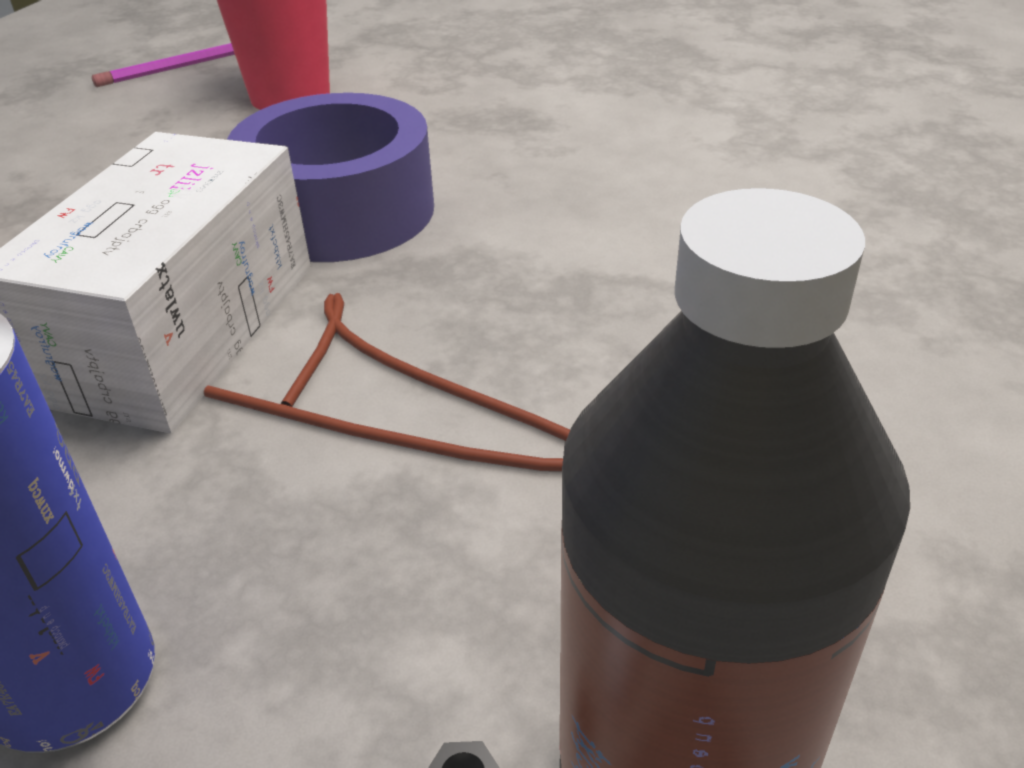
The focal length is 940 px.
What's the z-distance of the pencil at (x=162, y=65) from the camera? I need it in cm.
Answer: 70.0
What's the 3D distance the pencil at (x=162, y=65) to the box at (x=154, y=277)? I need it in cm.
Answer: 40.8
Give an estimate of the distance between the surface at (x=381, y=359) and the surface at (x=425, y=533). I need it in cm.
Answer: 10.3
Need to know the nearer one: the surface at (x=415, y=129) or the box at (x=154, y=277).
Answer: box at (x=154, y=277)
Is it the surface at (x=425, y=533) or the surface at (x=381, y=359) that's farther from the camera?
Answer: surface at (x=381, y=359)
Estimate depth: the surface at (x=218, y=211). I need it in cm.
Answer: 39.9
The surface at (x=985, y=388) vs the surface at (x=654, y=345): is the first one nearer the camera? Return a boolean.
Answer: False
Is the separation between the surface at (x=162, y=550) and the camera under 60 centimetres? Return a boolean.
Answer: True
